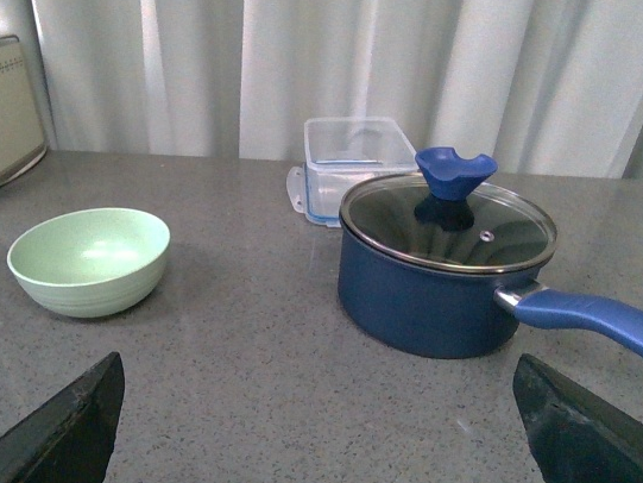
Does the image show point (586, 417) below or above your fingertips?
below
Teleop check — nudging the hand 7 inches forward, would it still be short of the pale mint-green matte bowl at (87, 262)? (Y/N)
Y
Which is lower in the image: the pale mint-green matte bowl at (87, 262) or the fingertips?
the fingertips
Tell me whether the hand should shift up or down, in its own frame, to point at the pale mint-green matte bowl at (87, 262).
down
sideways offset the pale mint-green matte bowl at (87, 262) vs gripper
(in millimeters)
190 millimeters to the left
